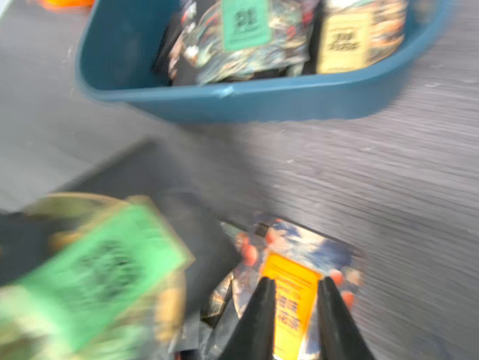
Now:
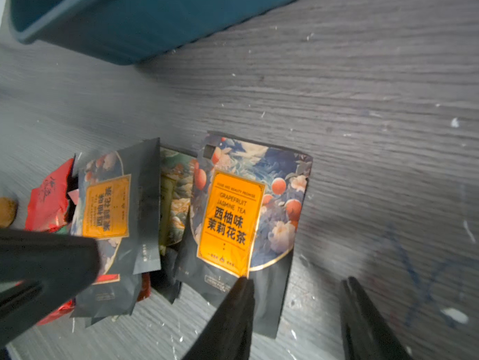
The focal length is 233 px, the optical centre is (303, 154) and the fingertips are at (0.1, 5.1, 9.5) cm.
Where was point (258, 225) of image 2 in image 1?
[312, 313]
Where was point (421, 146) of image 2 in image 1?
[460, 264]
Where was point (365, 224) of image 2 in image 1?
[413, 324]
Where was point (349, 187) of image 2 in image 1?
[399, 288]
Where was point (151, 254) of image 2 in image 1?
[190, 330]
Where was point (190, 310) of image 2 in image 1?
out of view
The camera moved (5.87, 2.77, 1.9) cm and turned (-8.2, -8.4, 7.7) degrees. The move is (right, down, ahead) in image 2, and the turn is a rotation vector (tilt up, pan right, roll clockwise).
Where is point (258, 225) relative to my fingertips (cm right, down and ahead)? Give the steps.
Match in image 1: (312, 313)
Lens distortion: small
Without the rotation = (312, 313) rotated by (8.2, 8.4, -7.7) degrees = (362, 266)
Parallax in x = 362 - 258 = 104 px
Pixels from centre = 362 - 303 = 59 px
Depth = (focal length * move right - pixels from centre * move ahead) / parallax = (233 * 5.87 - 59 * 1.9) / 104 = (1367.71 - 112.1) / 104 = 1255.61 / 104 = 12.1 cm
Right of the camera ≈ -2.3 cm
Down from the camera ≈ 3.4 cm
Offset = (right, down, depth) - fingertips = (-2.3, 3.4, 12.1) - (0.1, 5.1, 9.5) = (-2.4, -1.7, 2.6) cm
Between the fingers? no
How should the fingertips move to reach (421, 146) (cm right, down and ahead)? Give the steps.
Match in image 1: (460, 264)
Lens distortion: small
Without the rotation = (460, 264) rotated by (8.2, 8.4, -7.7) degrees = (518, 211)
Parallax in x = 518 - 421 = 97 px
Pixels from centre = 518 - 303 = 215 px
Depth = (focal length * move right - pixels from centre * move ahead) / parallax = (233 * 5.87 - 215 * 1.9) / 97 = (1367.71 - 408.5) / 97 = 959.21 / 97 = 9.9 cm
Right of the camera = (x - centre x) * depth / focal length = (421 - 303) * 9.9 / 233 = 5.0 cm
Down from the camera = (y - centre y) * depth / focal length = (146 - 154) * 9.9 / 233 = -0.3 cm
Offset = (right, down, depth) - fingertips = (5.0, -0.3, 9.9) - (0.1, 5.1, 9.5) = (4.9, -5.4, 0.4) cm
Between the fingers? no
